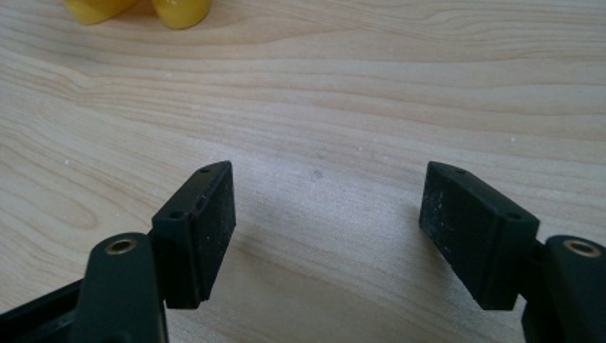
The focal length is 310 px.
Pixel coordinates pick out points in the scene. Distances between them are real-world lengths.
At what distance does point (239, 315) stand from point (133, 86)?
12.3cm

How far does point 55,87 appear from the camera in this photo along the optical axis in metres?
0.161

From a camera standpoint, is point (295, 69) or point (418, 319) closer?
point (418, 319)

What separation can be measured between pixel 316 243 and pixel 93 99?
133mm

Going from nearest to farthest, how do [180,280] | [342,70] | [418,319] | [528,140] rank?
[180,280], [418,319], [528,140], [342,70]

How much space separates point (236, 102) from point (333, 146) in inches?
2.01

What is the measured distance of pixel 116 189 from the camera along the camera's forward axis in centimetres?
12.6

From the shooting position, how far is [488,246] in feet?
0.218

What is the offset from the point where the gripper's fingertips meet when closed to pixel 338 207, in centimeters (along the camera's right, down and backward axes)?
(0.4, 0.7, -0.1)

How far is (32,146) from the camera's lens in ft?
0.465

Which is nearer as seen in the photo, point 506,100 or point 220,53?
point 506,100

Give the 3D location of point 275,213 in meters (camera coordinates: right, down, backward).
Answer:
(-0.010, 0.016, -0.114)

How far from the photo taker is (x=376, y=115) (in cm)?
13.2

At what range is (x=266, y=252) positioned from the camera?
4.23 inches

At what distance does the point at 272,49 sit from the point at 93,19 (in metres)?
0.116

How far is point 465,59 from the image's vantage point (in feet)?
0.468

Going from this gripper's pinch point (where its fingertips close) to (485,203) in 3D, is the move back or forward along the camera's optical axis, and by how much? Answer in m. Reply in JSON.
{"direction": "back", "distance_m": 0.045}

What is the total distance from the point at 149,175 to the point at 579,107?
0.177 meters

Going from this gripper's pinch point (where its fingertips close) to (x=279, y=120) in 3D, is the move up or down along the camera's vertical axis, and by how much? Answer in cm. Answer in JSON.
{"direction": "up", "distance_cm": 2.9}

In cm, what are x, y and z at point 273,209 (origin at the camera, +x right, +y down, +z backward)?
(-1.1, 1.4, -11.5)

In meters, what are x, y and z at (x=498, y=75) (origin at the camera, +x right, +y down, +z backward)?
(0.086, -0.043, -0.136)

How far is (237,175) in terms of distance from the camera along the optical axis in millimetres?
124

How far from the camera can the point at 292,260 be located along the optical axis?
0.105 metres

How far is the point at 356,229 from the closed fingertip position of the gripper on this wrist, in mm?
17

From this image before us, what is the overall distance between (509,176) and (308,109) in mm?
82

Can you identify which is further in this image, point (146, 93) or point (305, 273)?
point (146, 93)

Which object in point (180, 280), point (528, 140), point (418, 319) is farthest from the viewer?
point (528, 140)
